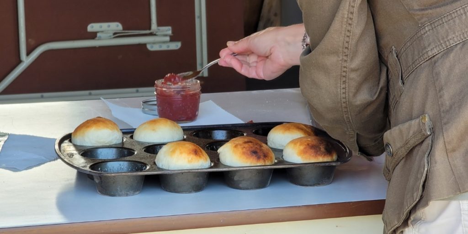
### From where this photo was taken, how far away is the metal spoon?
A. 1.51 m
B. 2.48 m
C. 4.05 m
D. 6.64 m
A

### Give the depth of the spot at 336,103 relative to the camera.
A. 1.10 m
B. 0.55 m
A

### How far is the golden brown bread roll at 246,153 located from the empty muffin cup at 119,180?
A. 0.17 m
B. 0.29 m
A

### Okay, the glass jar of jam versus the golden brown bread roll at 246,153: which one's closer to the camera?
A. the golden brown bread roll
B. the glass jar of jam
A

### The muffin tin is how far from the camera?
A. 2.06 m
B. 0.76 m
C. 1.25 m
C

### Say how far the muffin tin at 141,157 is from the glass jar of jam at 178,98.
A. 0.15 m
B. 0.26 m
B

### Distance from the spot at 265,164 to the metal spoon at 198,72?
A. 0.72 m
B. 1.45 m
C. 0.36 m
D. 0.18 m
C

